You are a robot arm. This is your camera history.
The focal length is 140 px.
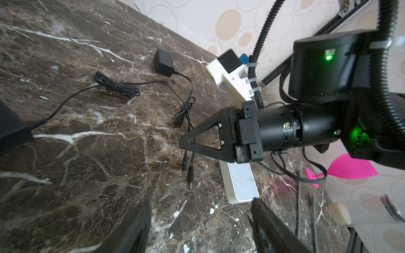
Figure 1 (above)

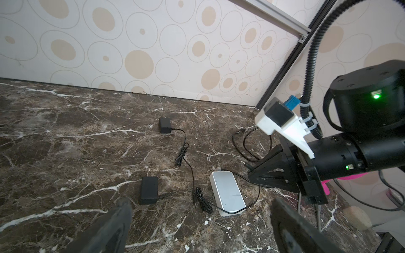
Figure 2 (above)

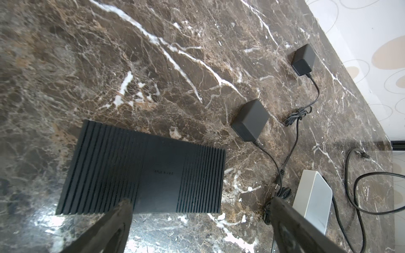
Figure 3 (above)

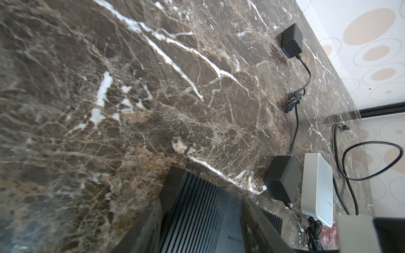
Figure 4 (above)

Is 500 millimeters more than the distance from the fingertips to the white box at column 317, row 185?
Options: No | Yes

Yes

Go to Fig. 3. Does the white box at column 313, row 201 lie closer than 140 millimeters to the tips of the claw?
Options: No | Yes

No

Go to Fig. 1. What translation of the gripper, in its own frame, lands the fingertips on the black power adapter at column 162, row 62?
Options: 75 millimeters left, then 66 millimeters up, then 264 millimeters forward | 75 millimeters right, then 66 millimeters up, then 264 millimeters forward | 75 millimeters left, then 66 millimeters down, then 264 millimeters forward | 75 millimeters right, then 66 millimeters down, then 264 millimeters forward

75 millimeters left, then 66 millimeters up, then 264 millimeters forward

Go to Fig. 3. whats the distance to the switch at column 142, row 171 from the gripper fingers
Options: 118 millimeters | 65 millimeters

65 millimeters

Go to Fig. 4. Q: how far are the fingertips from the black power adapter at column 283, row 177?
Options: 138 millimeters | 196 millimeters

138 millimeters

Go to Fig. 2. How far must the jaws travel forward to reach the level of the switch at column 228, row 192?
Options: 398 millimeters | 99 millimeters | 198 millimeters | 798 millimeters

198 millimeters

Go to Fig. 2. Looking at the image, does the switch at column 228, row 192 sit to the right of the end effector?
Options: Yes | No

Yes

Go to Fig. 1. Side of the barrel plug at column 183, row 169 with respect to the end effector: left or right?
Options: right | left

left

